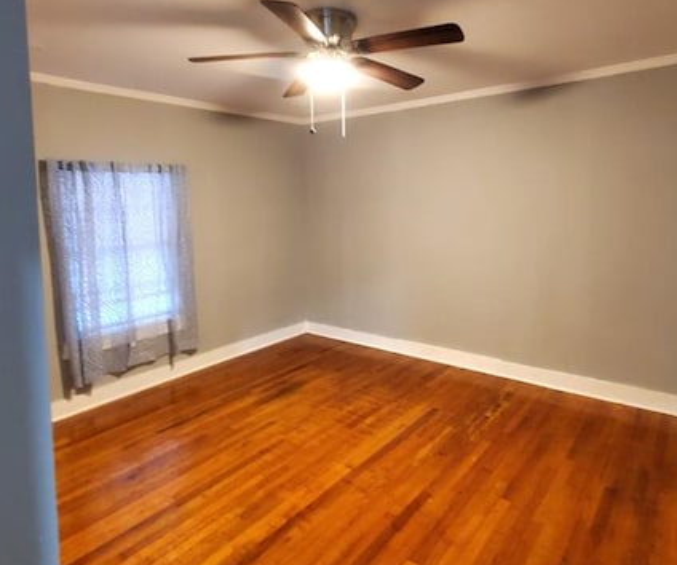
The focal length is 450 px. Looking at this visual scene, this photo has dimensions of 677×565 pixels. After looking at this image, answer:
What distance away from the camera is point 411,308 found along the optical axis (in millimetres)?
4156

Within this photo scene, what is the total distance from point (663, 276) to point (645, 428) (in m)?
0.98

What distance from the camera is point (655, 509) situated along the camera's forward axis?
2.05 metres

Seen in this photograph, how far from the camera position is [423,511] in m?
2.19

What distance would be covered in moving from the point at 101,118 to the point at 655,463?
164 inches

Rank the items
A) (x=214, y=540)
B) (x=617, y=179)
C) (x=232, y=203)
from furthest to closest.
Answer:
(x=232, y=203) → (x=617, y=179) → (x=214, y=540)

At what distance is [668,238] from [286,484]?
8.99ft

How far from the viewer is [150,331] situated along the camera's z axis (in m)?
3.79

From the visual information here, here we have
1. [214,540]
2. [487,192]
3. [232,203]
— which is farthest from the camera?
[232,203]

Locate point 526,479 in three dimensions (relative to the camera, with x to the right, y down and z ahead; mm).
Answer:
(996, 1019, 2344)

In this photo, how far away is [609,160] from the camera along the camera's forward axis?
2.82 metres

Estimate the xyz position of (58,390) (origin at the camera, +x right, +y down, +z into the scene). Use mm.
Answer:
(-1860, 702, 3423)

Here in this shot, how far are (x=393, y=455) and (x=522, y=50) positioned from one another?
8.14 ft

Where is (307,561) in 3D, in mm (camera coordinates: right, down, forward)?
(-104, 1120, 1981)

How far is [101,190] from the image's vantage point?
3358mm

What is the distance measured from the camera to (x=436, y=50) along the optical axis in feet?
8.03

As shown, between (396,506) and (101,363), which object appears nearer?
(396,506)

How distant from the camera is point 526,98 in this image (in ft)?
10.3

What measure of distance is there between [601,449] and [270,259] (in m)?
3.25

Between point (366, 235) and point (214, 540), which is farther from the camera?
point (366, 235)

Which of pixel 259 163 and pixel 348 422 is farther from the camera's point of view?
pixel 259 163

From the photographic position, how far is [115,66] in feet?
9.46

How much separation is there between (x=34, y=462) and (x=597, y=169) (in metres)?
3.26
